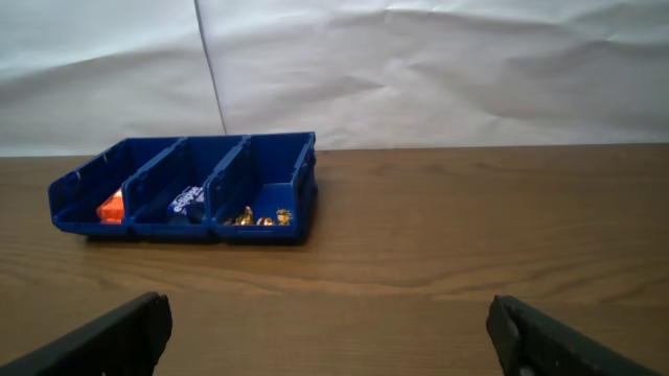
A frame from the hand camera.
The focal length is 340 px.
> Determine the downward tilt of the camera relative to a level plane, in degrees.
29
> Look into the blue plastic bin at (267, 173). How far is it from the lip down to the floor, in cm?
7.8
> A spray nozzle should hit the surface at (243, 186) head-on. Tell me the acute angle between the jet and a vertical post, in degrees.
88
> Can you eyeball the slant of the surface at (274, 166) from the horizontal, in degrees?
86
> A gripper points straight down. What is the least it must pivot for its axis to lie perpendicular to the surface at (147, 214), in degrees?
84
